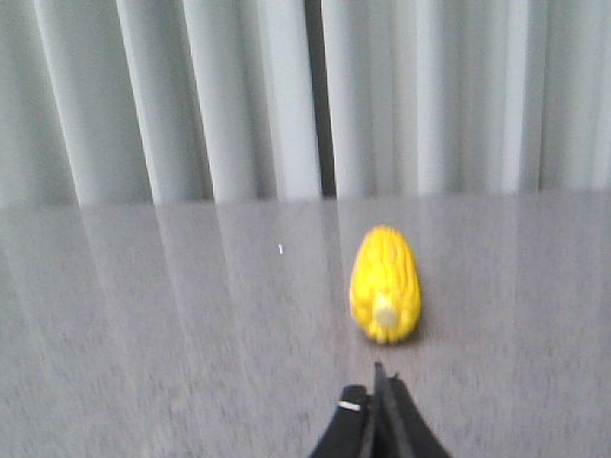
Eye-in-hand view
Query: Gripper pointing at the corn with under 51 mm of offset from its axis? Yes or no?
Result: no
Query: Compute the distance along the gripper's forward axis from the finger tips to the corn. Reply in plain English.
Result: Looking down the gripper's axis, the fingertips are behind the corn by 257 mm.
